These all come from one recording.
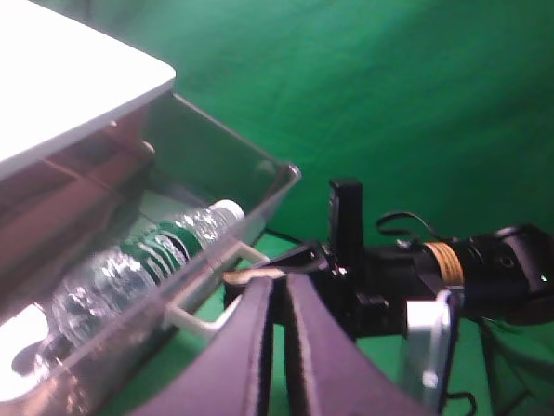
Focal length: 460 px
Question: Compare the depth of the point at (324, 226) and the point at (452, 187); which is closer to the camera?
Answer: the point at (452, 187)

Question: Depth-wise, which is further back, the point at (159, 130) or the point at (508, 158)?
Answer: the point at (508, 158)

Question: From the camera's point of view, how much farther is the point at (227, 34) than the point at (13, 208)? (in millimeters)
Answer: 296mm

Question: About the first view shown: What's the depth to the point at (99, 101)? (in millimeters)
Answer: 367mm

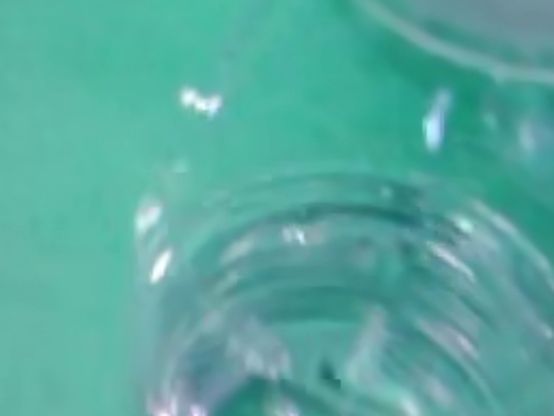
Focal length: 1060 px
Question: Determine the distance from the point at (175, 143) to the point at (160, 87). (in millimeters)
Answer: 20mm

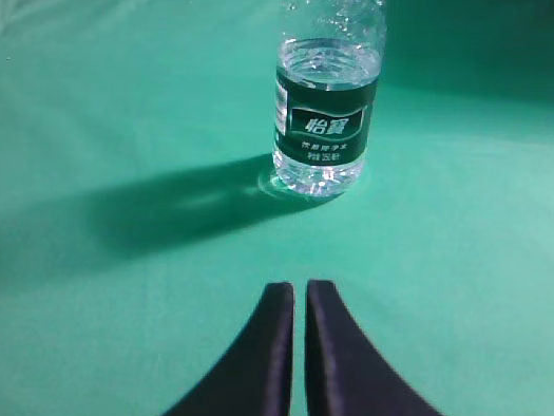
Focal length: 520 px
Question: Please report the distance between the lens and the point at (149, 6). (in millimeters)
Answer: 557mm

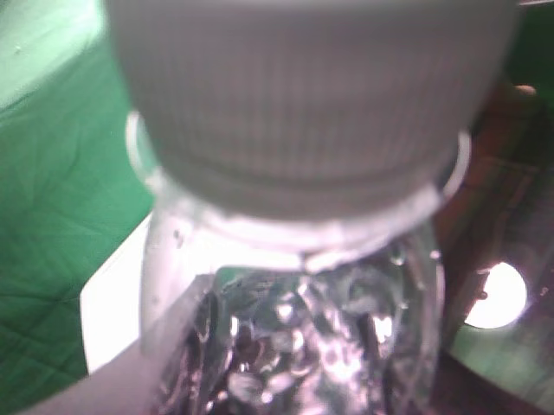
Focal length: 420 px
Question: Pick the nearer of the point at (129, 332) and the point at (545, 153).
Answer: the point at (129, 332)

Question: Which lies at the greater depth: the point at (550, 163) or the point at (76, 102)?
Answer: the point at (76, 102)

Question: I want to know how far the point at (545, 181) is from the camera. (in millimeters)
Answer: 338mm

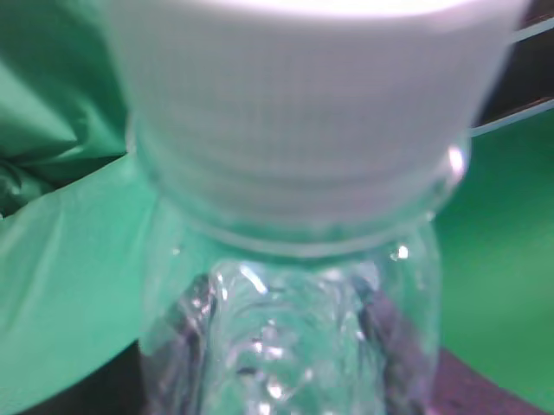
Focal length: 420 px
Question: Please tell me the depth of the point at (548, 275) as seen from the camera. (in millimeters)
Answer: 334mm

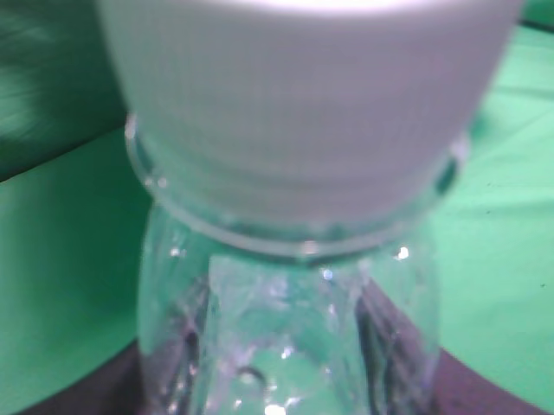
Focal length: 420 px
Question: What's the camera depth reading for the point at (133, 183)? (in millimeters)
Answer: 578mm

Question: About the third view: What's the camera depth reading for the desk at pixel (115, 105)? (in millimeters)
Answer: 410mm

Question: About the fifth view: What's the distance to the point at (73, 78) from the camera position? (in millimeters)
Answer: 563mm

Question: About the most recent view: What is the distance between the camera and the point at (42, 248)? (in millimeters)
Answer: 512mm

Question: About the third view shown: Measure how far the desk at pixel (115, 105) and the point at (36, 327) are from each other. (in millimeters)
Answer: 204mm

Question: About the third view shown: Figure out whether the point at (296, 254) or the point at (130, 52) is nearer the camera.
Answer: the point at (296, 254)

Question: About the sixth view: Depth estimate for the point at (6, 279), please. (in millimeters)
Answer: 486mm

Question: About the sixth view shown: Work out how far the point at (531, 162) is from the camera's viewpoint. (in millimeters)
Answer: 507mm

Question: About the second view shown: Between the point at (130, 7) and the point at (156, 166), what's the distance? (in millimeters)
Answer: 61mm

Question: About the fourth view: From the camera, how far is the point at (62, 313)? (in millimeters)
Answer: 399mm

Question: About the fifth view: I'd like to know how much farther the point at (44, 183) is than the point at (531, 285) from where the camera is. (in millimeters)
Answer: 316mm

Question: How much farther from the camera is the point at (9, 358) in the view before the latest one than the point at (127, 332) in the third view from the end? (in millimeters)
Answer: 161mm

